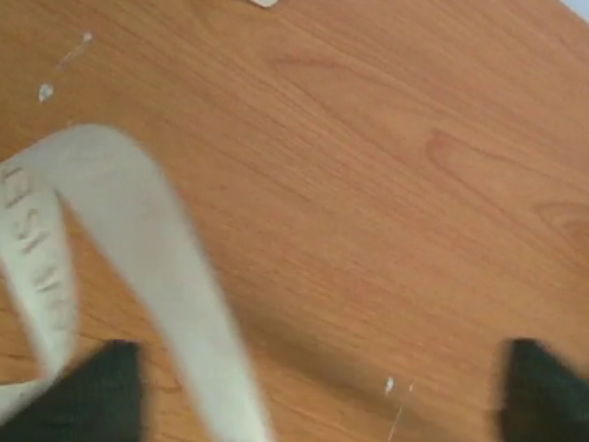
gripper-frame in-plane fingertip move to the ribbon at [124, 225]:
3.2 in left; 2.7 in down
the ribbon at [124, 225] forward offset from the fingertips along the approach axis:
6.0 in
